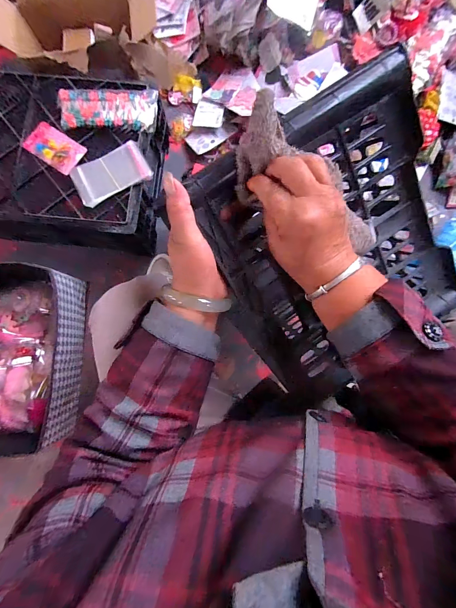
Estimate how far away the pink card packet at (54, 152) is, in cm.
68.5
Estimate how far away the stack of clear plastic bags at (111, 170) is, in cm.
67.4
